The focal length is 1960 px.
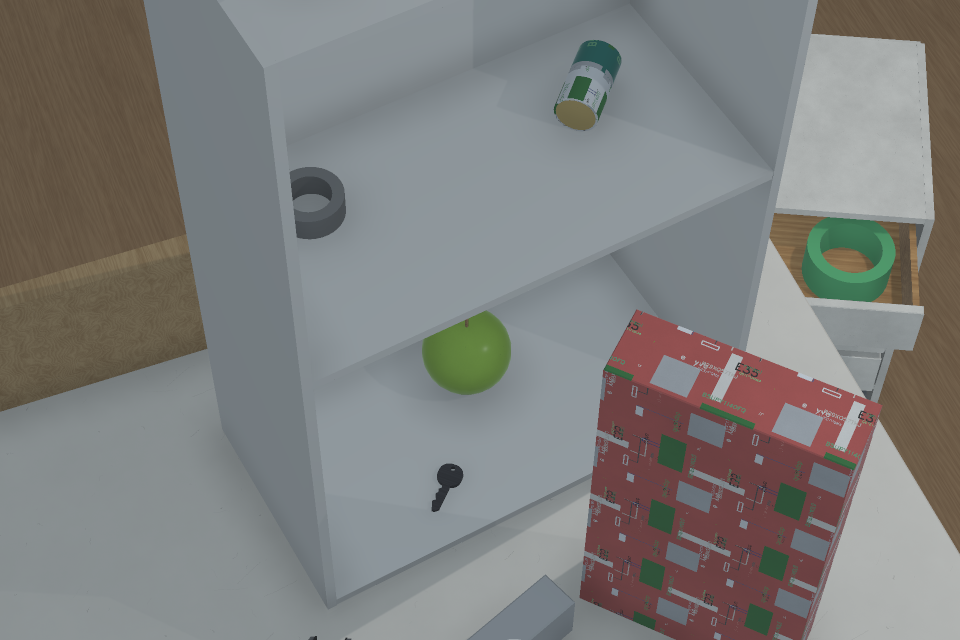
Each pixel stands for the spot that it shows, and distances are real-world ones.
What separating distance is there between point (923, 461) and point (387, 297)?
1540mm

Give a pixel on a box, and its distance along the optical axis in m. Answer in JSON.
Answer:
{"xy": [717, 487], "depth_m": 1.323}

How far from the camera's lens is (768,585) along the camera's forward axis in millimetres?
1390

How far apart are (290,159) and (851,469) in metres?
0.451

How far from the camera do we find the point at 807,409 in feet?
4.136

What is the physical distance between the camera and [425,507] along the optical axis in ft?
5.164

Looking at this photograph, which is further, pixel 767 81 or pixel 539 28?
pixel 539 28

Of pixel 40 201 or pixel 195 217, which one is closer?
pixel 195 217

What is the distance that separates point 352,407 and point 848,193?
956mm

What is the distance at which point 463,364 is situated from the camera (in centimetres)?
158.7

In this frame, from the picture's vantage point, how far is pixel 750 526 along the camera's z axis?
134.1 centimetres

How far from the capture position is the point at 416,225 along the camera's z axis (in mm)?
1357

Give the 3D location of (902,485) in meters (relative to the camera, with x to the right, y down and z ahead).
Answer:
(0.345, 0.135, 1.599)

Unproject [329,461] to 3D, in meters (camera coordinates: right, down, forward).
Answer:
(-0.123, 0.115, 1.599)

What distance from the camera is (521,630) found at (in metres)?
1.465

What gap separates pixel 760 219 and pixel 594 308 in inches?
11.15

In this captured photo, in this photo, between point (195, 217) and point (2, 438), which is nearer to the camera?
point (195, 217)

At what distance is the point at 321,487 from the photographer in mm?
1385
